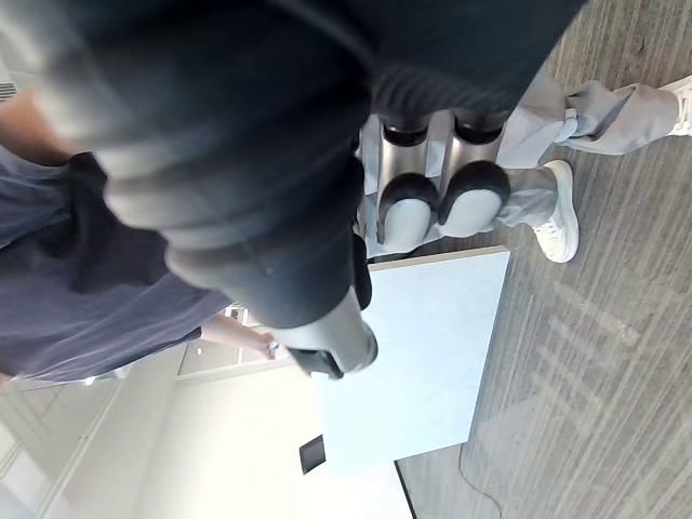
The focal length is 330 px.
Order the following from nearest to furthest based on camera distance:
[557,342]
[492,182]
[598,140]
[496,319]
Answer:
[492,182]
[598,140]
[557,342]
[496,319]

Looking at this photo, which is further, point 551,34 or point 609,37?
point 609,37

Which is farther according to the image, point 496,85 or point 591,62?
point 591,62

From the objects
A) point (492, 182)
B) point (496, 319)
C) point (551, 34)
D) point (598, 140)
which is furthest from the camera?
point (496, 319)

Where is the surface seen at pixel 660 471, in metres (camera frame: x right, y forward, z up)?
(0.752, 0.748, -0.466)

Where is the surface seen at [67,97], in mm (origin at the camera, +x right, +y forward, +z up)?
(-39, 47, 25)

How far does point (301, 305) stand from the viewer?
7.5 cm

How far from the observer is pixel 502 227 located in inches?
42.97

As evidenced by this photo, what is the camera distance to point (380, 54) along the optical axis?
0.061 meters

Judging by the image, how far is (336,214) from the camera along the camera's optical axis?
6.9cm

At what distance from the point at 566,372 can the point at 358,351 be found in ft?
3.666

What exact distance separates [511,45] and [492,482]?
191.6 centimetres

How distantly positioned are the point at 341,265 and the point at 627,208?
886mm

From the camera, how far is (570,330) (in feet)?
3.011

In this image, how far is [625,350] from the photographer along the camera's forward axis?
77.7cm

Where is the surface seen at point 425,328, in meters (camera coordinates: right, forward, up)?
(0.318, 1.192, -0.202)

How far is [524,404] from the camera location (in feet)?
3.875

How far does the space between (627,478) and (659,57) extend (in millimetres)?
972

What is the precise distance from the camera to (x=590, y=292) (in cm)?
83.1

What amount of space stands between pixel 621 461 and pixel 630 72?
0.921 m

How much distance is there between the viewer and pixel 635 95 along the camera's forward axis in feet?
1.819

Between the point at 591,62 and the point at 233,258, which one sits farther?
the point at 591,62

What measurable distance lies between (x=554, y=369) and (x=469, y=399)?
1.760 feet
